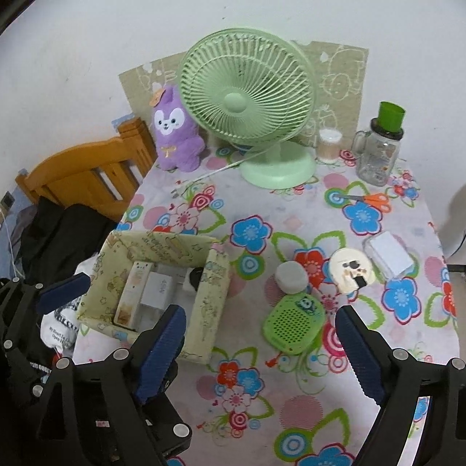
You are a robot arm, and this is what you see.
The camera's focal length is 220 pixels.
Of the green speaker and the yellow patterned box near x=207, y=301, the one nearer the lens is the yellow patterned box.
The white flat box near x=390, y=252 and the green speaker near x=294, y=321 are 191 mm apart.
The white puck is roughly 46 mm across.
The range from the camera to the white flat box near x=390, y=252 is 320 mm.
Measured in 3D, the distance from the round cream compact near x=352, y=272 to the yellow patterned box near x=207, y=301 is 226 mm.
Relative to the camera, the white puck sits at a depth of 324 mm.
